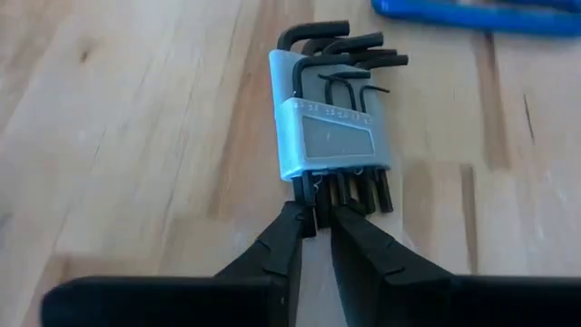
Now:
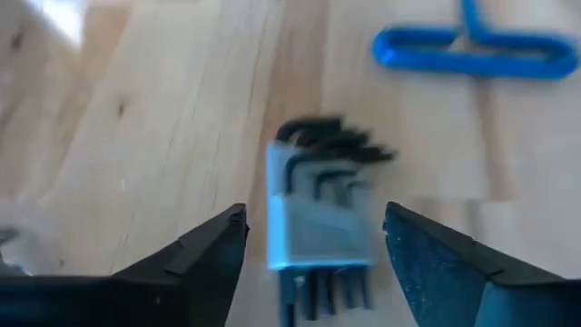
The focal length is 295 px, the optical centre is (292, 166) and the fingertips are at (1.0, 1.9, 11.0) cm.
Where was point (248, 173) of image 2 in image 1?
[221, 130]
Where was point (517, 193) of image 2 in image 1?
[518, 160]
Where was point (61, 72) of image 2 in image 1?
[18, 14]
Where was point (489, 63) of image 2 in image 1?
[496, 17]
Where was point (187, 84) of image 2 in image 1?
[161, 29]
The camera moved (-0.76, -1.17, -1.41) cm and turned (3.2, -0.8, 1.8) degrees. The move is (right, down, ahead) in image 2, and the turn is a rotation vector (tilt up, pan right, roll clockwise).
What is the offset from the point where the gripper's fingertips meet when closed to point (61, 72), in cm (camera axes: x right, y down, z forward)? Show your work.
Same point in image 1: (18, 14)
Lens distortion: small
Without the rotation = (18, 14) rotated by (-3.2, 0.8, -1.8) degrees = (28, 44)
Parallax in x = 28 - 61 = -33 px
Pixels from centre = 28 - 292 = -264 px
Depth = (focal length · move right - pixels from centre · move ahead) / parallax = (295 · (-0.76) - (-264) · (-1.41)) / (-33) = (-224.2 - 372.24) / (-33) = -596.44 / (-33) = 18.1 cm
Right of the camera ≈ -14.4 cm
Down from the camera ≈ -5.8 cm
Offset = (right, down, depth) - fingertips = (-14.4, -5.8, 18.1) - (1.0, 1.9, 11.0) = (-15.4, -7.7, 7.1) cm
Would the fingertips close on that exact spot? no
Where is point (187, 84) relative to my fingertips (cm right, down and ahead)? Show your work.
Same point in image 1: (161, 29)
Lens distortion: small
Without the rotation = (161, 29) rotated by (-3.2, 0.8, -1.8) degrees = (165, 53)
Parallax in y = 53 - 84 = -31 px
Pixels from centre = 53 - 166 = -113 px
Depth = (focal length · move down - pixels from centre · move ahead) / parallax = (295 · (-1.17) - (-113) · (-1.41)) / (-31) = (-345.15 - 159.33) / (-31) = -504.48 / (-31) = 16.3 cm
Right of the camera = (x - centre x) · depth / focal length = (187 - 292) · 16.3 / 295 = -5.8 cm
Down from the camera = (y - centre y) · depth / focal length = (84 - 166) · 16.3 / 295 = -4.5 cm
Offset = (right, down, depth) - fingertips = (-5.8, -4.5, 16.3) - (1.0, 1.9, 11.0) = (-6.8, -6.4, 5.3) cm
Would the fingertips close on that exact spot? no
